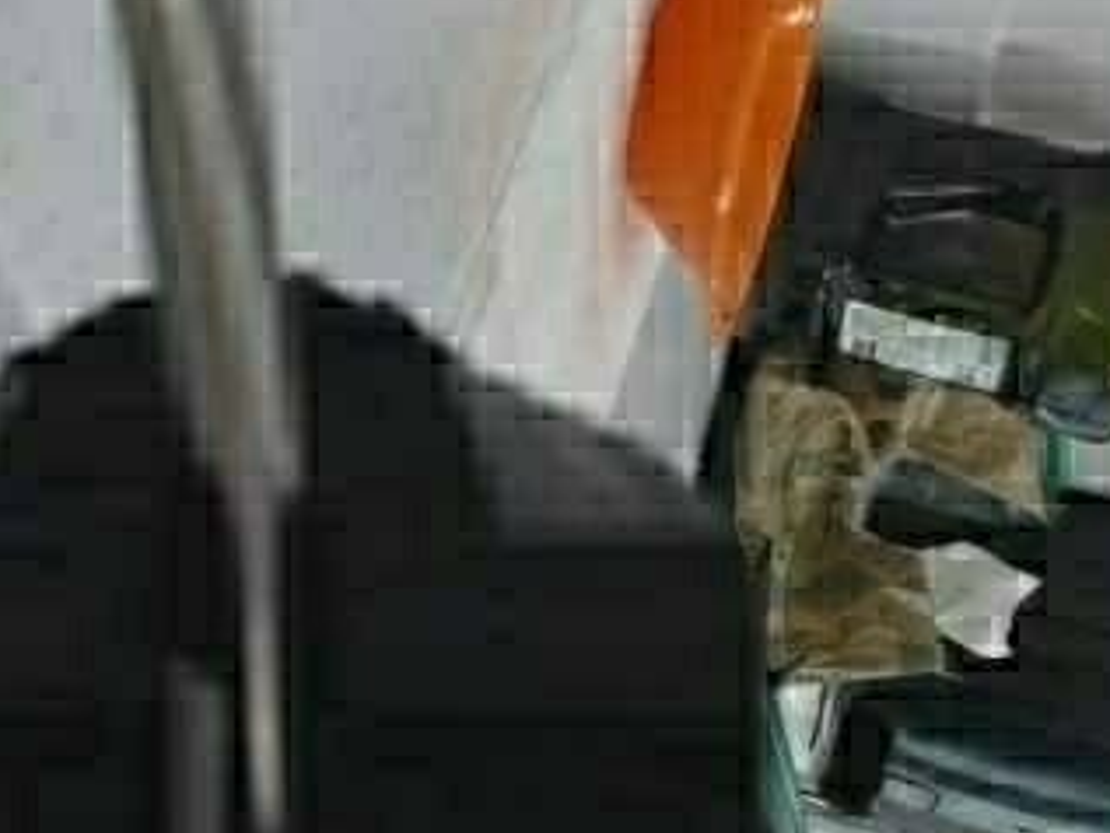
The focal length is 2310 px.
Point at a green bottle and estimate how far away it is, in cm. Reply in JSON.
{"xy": [1020, 271], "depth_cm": 110.2}
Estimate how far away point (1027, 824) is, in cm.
153.1
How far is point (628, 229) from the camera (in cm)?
76.9
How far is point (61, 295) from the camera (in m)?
0.337
